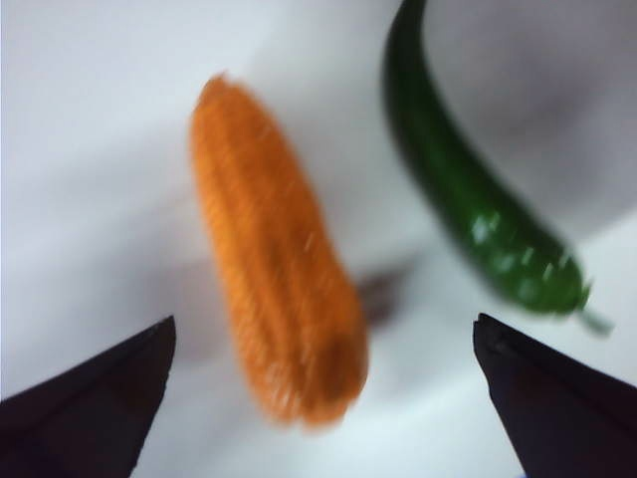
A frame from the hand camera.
Does a 10 centimeters opening suffice to grasp the corn across its width?
[1] Yes
[2] No
=> [1]
From this vantage point, how far off is the cucumber?
[1] 81.4 centimeters
[2] 18.3 centimeters
[3] 171.5 centimeters
[4] 38.6 centimeters
=> [2]
How far away from the viewer does the corn sit?
[1] 32.3 centimeters
[2] 15.1 centimeters
=> [2]
How long is the corn?
[1] 13.1 centimeters
[2] 7.9 centimeters
=> [1]
